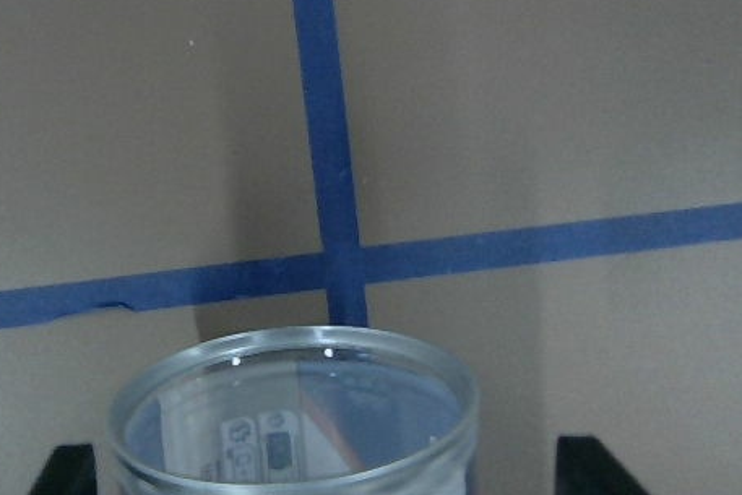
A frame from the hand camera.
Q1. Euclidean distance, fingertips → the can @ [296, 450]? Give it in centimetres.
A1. Approximately 3.9 cm.

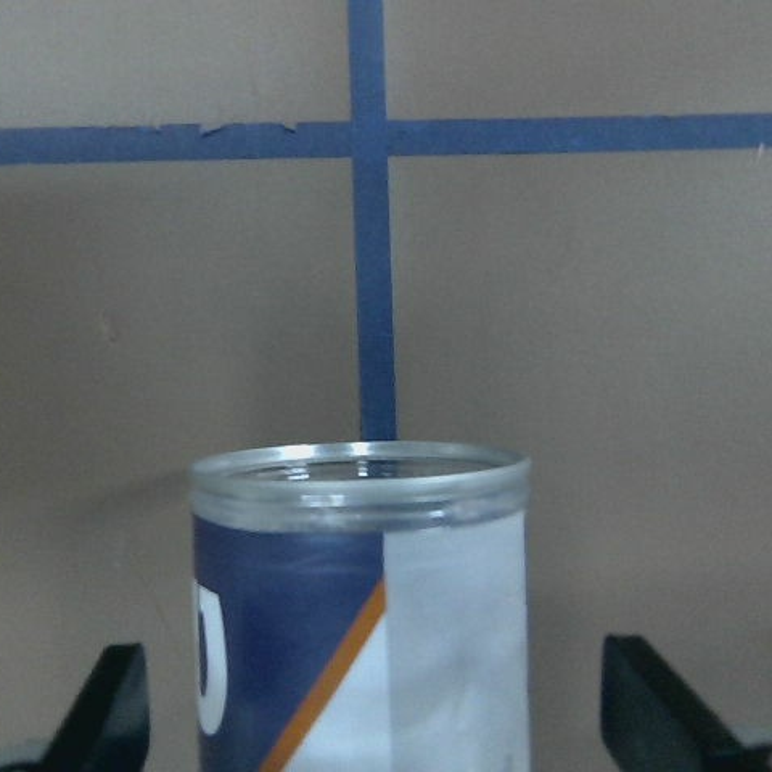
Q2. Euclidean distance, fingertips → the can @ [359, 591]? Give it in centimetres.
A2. Approximately 1.4 cm.

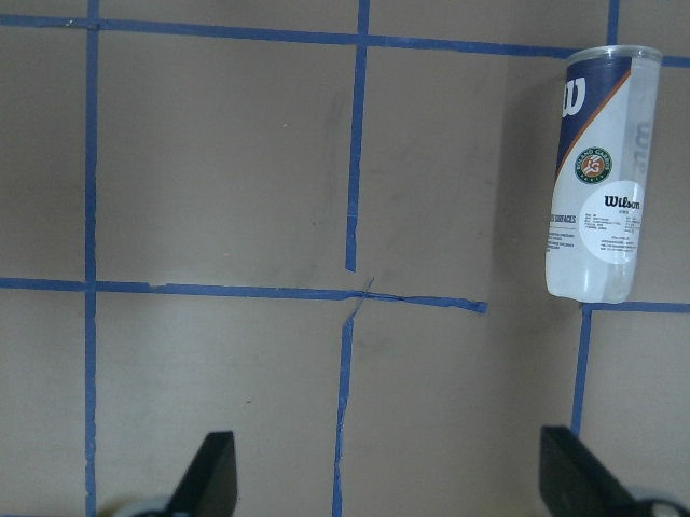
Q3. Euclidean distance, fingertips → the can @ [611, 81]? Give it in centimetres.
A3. Approximately 38.0 cm.

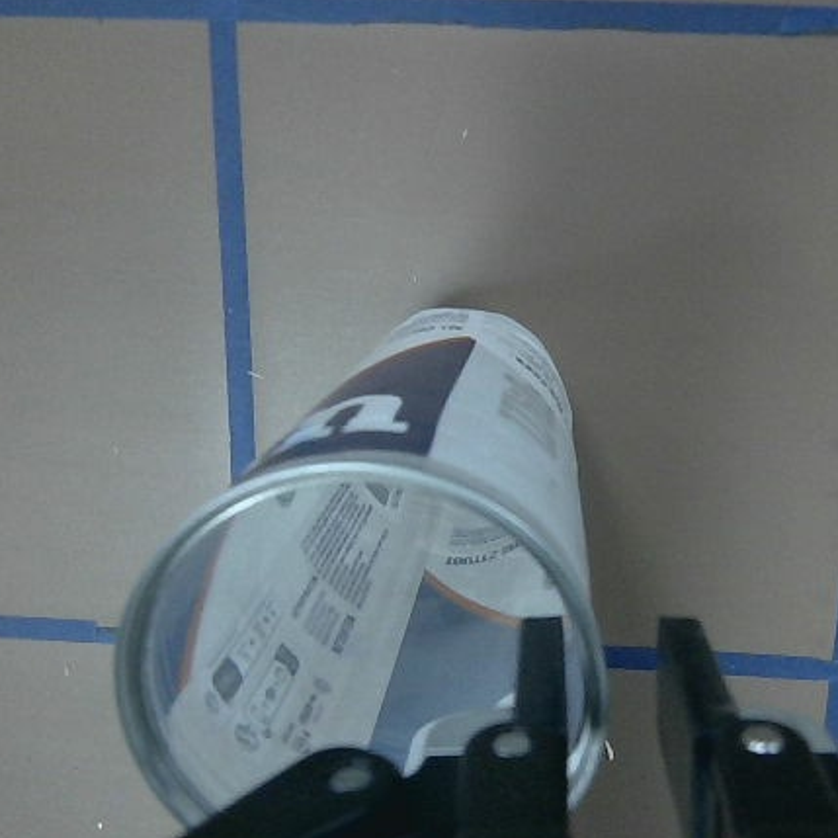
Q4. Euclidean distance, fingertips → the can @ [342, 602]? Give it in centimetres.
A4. Approximately 8.2 cm.

